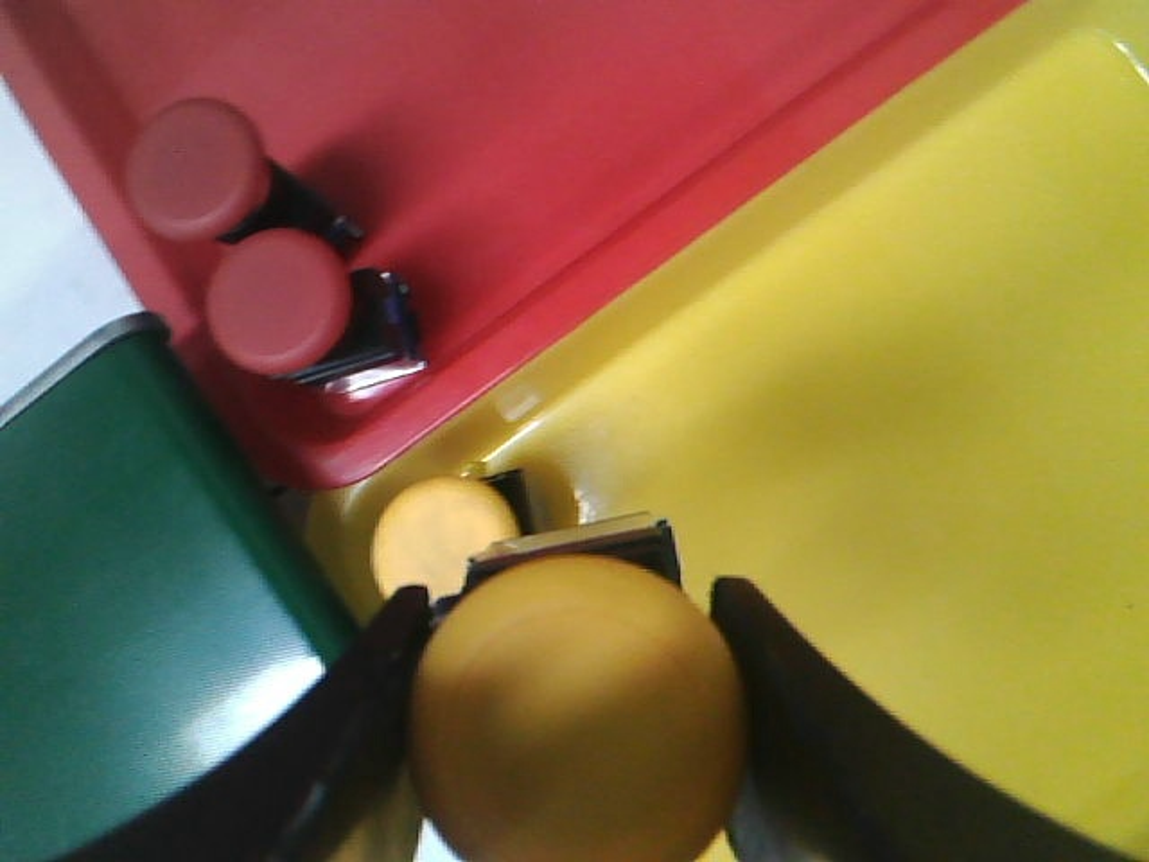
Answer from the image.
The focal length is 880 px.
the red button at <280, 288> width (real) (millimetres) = 39
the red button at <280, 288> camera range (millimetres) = 230
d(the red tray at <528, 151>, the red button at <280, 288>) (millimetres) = 112
